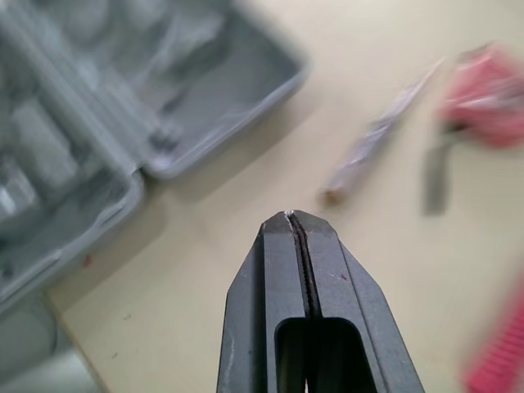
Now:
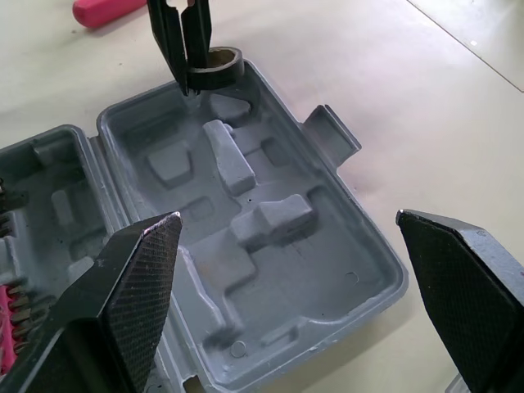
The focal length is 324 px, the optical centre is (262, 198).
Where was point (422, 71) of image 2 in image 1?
out of view
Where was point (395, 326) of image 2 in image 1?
[306, 114]
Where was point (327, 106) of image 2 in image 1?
out of view
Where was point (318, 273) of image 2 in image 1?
[238, 86]
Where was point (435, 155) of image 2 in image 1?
out of view
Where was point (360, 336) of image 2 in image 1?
[278, 126]
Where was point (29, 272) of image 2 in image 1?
out of view
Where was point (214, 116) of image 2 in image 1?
out of view
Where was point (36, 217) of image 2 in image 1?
out of view
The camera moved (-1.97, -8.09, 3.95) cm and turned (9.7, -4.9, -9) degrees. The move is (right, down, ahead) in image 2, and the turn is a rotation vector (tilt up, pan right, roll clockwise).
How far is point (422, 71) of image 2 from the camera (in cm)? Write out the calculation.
Same point in image 1: out of view, so can't triangulate
Estimated depth ≈ 25.8 cm
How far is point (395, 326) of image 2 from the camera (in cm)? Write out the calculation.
Same point in image 1: (306, 114)
Lens distortion: small
Corrected for the turn = (306, 114) rotated by (-9.7, 4.9, 9) degrees = (341, 179)
Shift in y = 179 - 326 = -147 px
Pixels from centre = 179 - 198 = -19 px
Depth = (focal length × move down - pixels from centre × move ahead) / shift = (324 × (-8.09) - (-19) × 3.95) / (-147) = (-2621.16 - (-75.05)) / (-147) = -2546.11 / (-147) = 17.3 cm
